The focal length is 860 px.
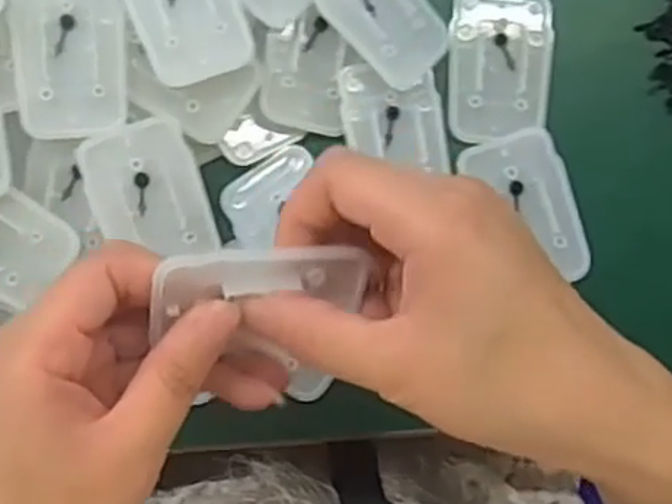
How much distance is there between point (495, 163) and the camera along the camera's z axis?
37.9 centimetres

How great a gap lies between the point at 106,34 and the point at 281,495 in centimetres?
21.4

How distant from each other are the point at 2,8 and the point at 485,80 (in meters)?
0.206

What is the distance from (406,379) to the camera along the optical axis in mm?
249

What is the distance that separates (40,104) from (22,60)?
0.019 m

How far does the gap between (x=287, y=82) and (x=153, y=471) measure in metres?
0.178

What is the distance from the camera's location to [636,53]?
39.5cm

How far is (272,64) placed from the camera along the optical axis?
35.9 centimetres

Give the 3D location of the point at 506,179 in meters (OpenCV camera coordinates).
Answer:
(0.074, -0.032, 0.380)

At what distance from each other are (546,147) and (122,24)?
0.622 ft

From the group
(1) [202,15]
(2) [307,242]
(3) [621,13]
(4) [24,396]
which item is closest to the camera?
(4) [24,396]

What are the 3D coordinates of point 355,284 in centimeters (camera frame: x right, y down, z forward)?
(0.6, 1.0, 28.1)

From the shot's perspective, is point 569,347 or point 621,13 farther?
point 621,13

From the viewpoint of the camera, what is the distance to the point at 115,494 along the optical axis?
0.814 ft

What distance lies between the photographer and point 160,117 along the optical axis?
1.140ft

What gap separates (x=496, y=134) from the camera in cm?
38.0

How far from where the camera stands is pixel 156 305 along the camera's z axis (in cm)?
26.4

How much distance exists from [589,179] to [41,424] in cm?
25.9

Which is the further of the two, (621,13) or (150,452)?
(621,13)

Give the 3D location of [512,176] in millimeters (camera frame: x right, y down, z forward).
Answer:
(77, -33, 380)

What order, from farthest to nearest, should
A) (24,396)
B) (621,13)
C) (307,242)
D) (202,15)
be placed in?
(621,13) → (202,15) → (307,242) → (24,396)

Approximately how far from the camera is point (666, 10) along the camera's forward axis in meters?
0.395
